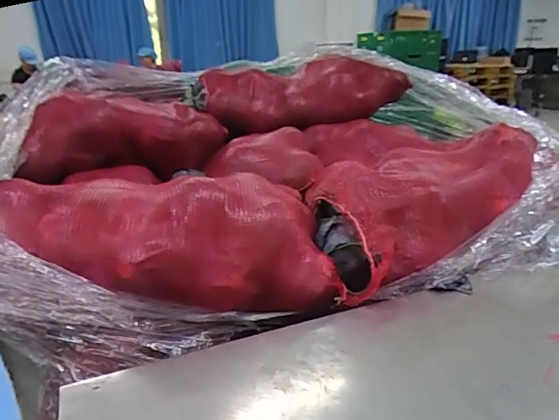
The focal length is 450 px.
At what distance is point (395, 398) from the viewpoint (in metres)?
0.604

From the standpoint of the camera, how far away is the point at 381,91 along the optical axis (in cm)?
164.3

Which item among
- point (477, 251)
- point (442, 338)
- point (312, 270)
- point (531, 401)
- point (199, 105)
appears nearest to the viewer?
point (531, 401)

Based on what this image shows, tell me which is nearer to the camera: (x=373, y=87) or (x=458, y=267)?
(x=458, y=267)

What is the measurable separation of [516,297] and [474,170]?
1.000 ft

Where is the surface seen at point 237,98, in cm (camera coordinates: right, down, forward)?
(-14.2, -37.5, 151.5)

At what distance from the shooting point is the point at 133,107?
1.372 metres

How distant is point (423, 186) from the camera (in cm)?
96.5

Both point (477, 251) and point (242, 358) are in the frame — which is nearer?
point (242, 358)

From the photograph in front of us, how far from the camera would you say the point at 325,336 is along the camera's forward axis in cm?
74.2

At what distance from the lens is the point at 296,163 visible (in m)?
1.218

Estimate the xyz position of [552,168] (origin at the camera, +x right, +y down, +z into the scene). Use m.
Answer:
(0.627, -0.095, 1.045)

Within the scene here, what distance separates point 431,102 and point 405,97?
0.327 ft

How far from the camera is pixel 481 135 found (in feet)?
3.686

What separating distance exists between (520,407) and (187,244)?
57.1cm

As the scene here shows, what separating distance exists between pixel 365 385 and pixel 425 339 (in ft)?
0.511

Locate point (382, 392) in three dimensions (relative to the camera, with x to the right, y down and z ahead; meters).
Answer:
(0.141, 0.253, 0.616)

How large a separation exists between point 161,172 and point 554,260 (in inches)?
41.54

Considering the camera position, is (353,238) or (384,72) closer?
(353,238)

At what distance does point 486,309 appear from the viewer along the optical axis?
2.750ft

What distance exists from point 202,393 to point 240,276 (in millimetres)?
248

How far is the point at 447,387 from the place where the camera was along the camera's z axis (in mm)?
621

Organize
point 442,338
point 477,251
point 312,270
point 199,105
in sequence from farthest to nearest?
point 199,105
point 477,251
point 312,270
point 442,338
